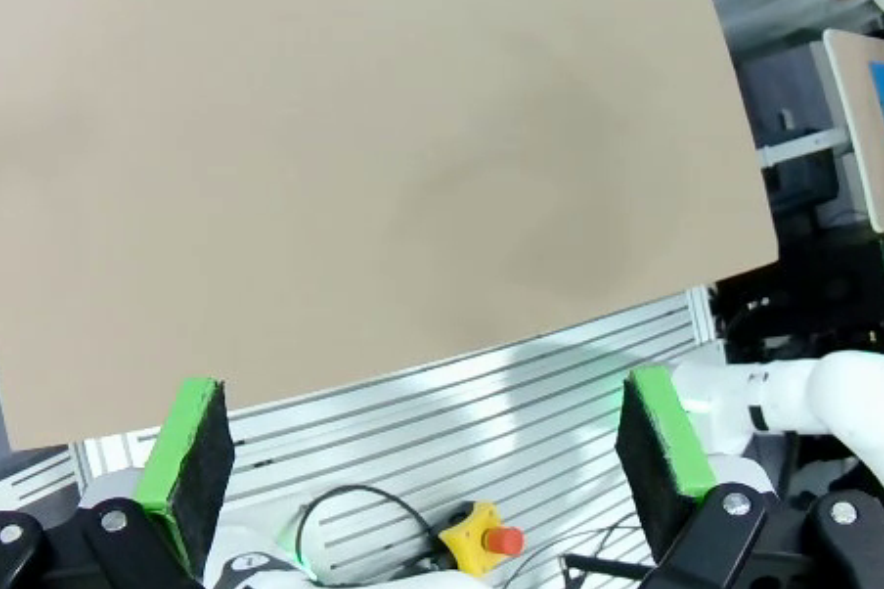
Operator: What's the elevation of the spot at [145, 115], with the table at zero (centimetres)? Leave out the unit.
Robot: 0.0
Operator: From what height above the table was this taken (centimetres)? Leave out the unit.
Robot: 65.3
